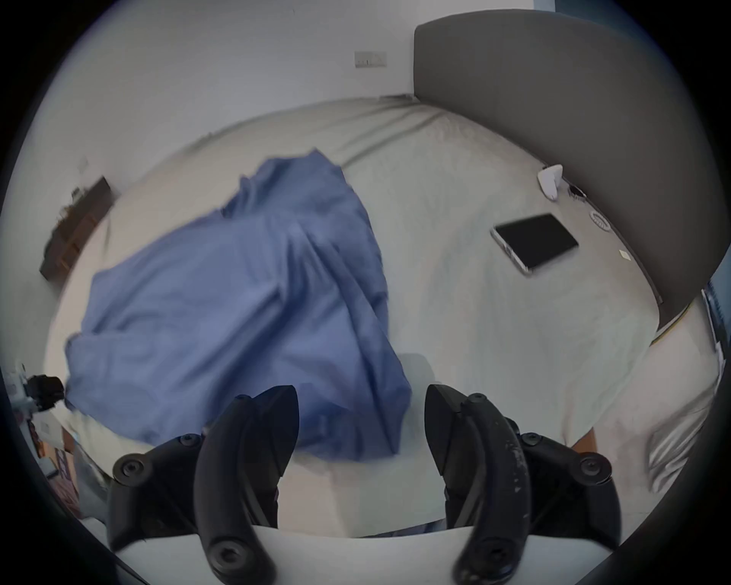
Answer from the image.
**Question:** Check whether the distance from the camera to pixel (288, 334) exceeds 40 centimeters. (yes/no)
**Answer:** No.

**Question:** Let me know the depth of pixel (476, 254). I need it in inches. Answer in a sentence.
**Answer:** Looking through the camera, pixel (476, 254) is about 8.5 inches away.

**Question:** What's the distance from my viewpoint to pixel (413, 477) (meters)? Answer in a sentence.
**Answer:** Along the camera's viewing axis, pixel (413, 477) is 0.114 meters out.

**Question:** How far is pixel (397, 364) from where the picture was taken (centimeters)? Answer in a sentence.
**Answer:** Measured from the camera, pixel (397, 364) is 17.7 centimeters away.

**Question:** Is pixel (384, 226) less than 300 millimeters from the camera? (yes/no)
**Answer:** Yes.

